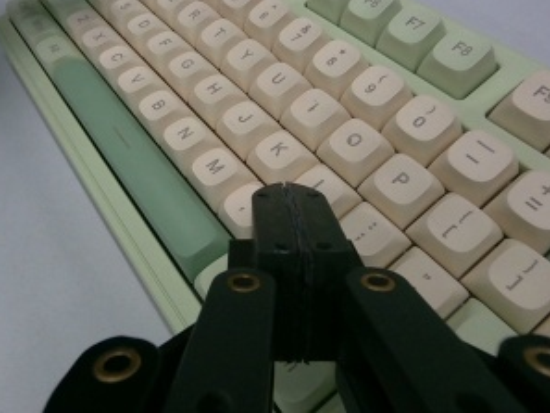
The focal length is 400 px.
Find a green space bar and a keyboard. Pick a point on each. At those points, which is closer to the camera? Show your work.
Green space bar: pixel (182, 223), depth ≈ 12.4 cm
Keyboard: pixel (221, 82), depth ≈ 14.9 cm
Compare the depths: 12.4 < 14.9
Closer to the camera: green space bar
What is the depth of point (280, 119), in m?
0.141
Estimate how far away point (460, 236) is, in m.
0.104
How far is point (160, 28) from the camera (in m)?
0.174
